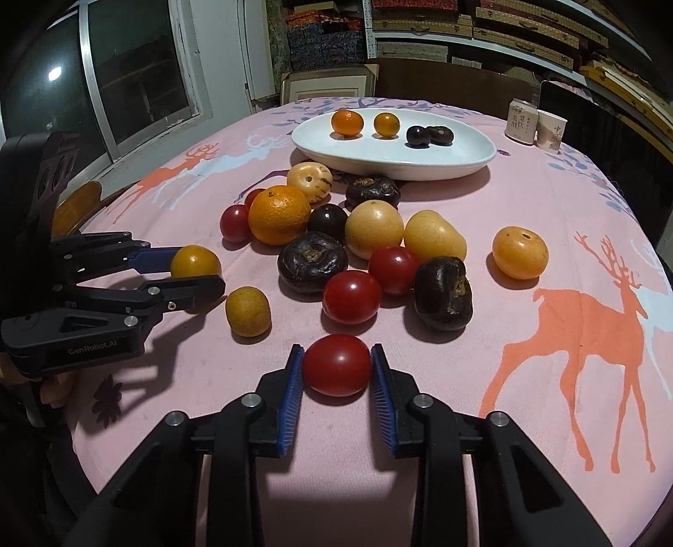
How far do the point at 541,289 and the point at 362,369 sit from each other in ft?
0.470

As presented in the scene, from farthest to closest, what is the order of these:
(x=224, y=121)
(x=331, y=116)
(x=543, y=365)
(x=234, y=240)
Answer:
1. (x=224, y=121)
2. (x=331, y=116)
3. (x=234, y=240)
4. (x=543, y=365)

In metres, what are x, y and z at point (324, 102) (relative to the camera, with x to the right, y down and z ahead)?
(-0.038, -0.499, 0.570)

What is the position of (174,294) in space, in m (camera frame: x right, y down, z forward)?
(-0.091, 0.004, 0.123)

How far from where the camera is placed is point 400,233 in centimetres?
15.8

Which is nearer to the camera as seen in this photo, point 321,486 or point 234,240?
point 321,486

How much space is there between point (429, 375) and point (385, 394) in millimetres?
44

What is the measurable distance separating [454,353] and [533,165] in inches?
14.85

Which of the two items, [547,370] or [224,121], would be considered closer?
[547,370]

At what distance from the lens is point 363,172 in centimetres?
22.2

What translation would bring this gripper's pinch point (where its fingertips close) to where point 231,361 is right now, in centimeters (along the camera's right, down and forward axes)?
(-6.1, 0.5, 0.3)

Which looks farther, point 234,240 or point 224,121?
point 224,121

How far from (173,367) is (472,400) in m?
0.168

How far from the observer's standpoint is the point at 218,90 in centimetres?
104.4

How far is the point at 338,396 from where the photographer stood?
0.109m

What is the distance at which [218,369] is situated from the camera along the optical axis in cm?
12.9

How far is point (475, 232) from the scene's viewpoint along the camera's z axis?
0.187 meters

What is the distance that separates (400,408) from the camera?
0.254 ft

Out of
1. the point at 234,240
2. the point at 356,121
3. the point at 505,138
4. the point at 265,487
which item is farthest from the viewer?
the point at 505,138

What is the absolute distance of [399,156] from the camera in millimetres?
275

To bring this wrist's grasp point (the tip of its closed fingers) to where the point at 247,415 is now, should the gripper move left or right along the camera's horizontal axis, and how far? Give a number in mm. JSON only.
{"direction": "left", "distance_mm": 30}

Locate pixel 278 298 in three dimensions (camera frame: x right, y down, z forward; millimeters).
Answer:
(-38, 7, 160)

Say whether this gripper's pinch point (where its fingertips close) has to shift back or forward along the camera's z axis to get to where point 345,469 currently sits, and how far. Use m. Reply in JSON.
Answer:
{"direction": "back", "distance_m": 0.037}

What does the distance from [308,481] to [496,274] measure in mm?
170

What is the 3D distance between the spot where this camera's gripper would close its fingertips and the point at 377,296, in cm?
3.7

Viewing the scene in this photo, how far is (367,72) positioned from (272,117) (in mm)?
989

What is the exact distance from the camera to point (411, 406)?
0.250 ft
